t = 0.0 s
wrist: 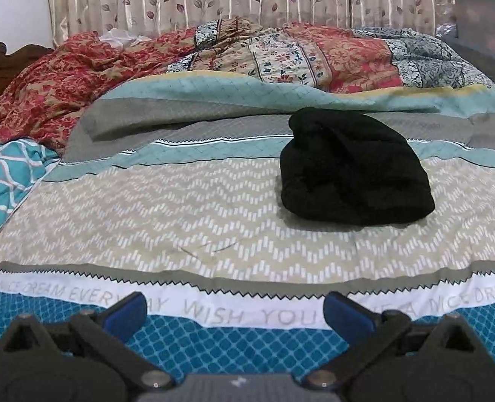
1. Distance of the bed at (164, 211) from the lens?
40.6 centimetres
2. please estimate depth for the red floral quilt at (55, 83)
69.5 centimetres
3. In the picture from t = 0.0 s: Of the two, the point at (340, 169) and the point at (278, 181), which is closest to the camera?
the point at (340, 169)
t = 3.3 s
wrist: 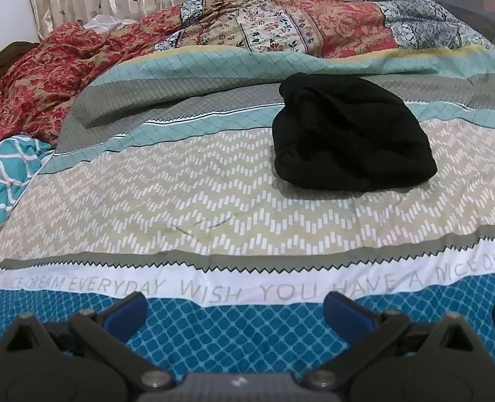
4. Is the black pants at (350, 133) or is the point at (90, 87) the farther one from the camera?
the point at (90, 87)
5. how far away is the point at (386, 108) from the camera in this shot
34.6 centimetres
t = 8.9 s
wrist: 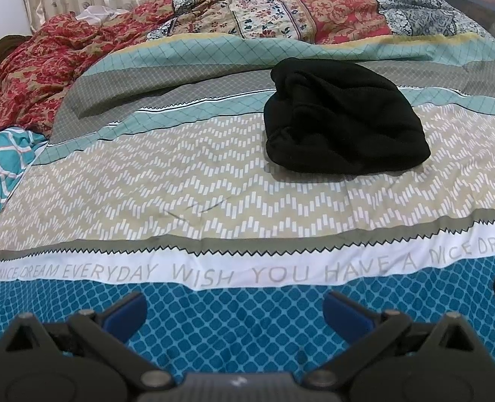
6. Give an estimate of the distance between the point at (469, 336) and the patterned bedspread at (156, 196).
35.1 centimetres
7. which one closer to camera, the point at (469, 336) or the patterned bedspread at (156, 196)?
the point at (469, 336)
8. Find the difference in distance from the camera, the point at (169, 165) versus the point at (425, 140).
10.2 centimetres
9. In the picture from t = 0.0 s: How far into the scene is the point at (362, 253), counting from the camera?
31.4 centimetres
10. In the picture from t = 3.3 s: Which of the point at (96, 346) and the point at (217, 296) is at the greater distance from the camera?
the point at (217, 296)
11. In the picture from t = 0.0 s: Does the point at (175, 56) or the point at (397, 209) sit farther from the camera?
the point at (175, 56)
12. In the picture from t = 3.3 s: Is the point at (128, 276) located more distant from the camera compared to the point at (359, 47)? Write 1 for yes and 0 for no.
0
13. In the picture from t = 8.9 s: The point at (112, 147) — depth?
49.0 centimetres
